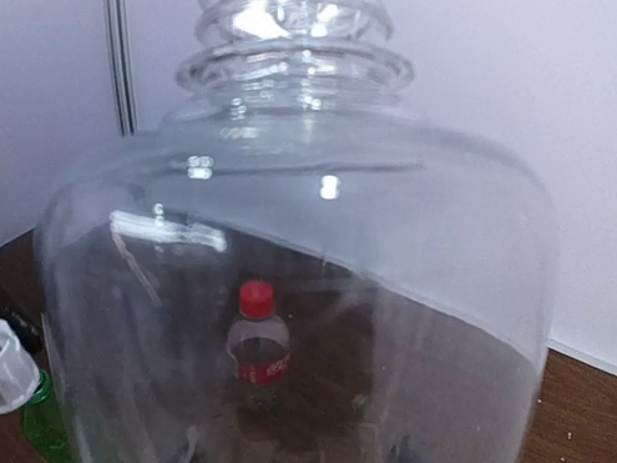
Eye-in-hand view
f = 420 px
Which one is farther, camera-wise: the spot at pixel <445, 92> or the spot at pixel <168, 75>?
The spot at pixel <168, 75>.
Estimate the distance from the camera to the spot at pixel <491, 124>.
463mm.
Find out if the spot at pixel <29, 129> is farther than 290mm from the camera
True or false?
True.
